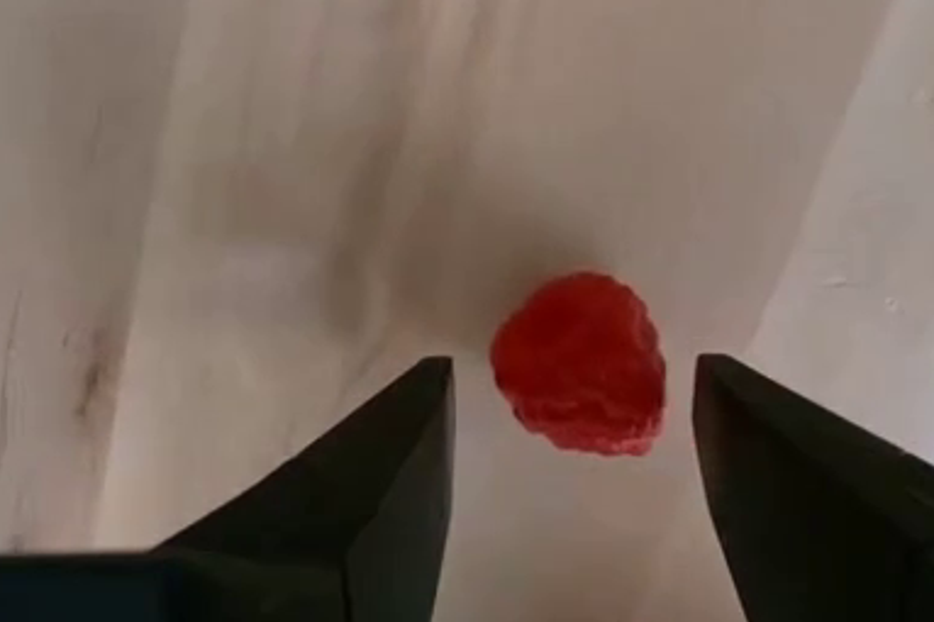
**Question:** How far does the small red bumpy toy berry sit to either side of the jaws in cm?
**Answer:** left by 0.2 cm

**Question:** What is the vertical displacement of the small red bumpy toy berry from the gripper axis in the end effector's frame in cm?
**Answer:** up by 0.5 cm

